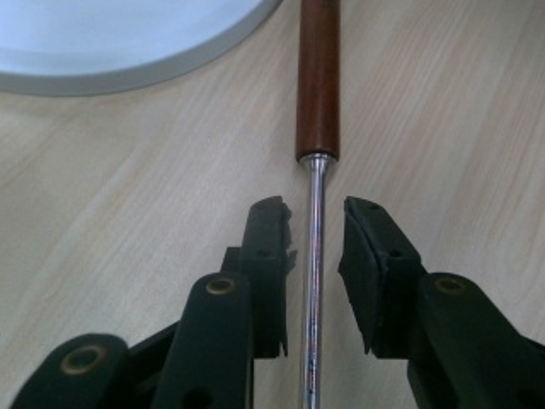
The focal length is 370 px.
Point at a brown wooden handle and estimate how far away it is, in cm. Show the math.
Position in the image: (319, 65)
Endpoints: (298, 80), (338, 80)
Size in pixels = 338 - 298 = 40 px
Actual size: about 1.6 cm
Depth = focal length * actual size / size in pixels = 370 * 1.6 / 40 = 14.8 cm
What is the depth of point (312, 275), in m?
0.126
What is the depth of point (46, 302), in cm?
12.6
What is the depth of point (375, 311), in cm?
7.9
